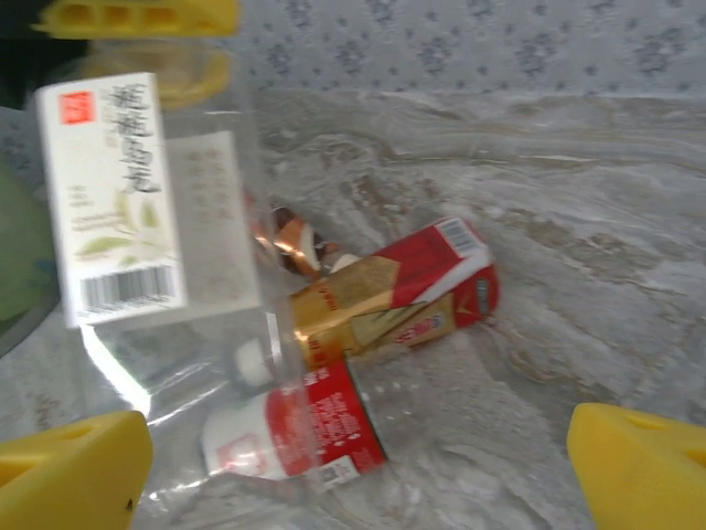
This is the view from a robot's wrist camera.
Gust hitting the red label at (77, 105) on its centre-facing side: would it move left or right in the photo?
Left

If only the right half of the picture were blacked out, would the red label at (77, 105) be mostly blacked out too?
No

